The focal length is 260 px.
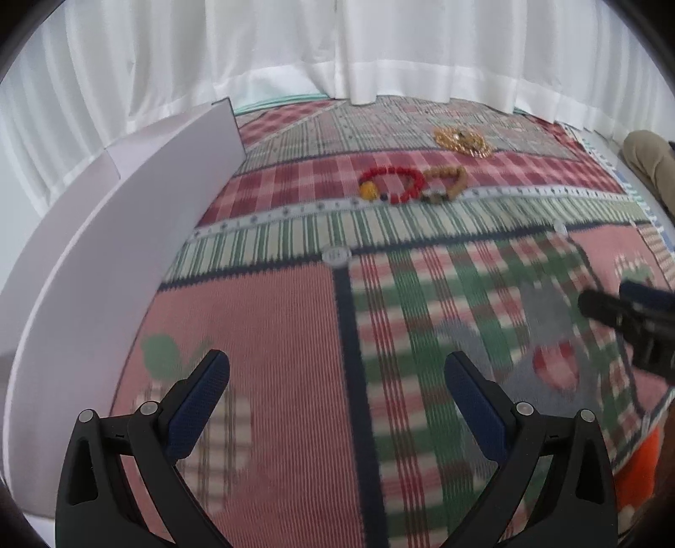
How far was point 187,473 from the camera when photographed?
110 mm

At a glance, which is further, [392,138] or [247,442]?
[392,138]

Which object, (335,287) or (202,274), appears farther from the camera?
(202,274)

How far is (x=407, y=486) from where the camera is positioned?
101mm

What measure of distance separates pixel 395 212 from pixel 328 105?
351 millimetres

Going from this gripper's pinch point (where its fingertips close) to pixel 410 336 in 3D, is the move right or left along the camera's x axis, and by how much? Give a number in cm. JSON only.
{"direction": "right", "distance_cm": 4.8}

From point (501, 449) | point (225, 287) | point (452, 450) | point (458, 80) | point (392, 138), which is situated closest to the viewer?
point (501, 449)

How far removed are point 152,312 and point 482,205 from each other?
0.325 meters

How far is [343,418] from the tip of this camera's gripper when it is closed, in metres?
0.044

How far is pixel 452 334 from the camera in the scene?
0.153 meters

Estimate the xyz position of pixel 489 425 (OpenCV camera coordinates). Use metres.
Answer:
(0.049, 0.047, 0.062)

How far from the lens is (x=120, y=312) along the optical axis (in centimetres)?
15.6

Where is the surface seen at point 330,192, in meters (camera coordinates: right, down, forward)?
(-0.005, -0.086, 0.250)

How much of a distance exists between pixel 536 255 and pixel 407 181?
0.488ft

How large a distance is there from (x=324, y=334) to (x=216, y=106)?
0.278 meters

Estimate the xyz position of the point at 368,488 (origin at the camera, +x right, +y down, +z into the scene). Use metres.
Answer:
(0.018, 0.111, 0.104)

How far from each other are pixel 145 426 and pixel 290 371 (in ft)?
0.341

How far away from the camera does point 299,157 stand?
0.300 metres

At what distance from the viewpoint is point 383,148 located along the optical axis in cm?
29.6

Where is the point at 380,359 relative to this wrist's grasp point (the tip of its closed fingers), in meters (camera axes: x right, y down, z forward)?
(0.028, 0.014, 0.019)

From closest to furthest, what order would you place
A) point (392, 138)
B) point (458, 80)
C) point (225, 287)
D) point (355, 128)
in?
point (225, 287) < point (392, 138) < point (355, 128) < point (458, 80)

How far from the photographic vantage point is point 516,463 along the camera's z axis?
40mm

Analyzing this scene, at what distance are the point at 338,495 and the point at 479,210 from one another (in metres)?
0.253

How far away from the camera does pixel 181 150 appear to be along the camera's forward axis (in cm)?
19.9

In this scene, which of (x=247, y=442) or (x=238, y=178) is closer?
(x=247, y=442)

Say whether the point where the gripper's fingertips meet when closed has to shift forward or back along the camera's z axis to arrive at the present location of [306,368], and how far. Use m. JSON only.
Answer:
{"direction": "forward", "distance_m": 0.021}

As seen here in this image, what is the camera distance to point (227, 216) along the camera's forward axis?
247 mm
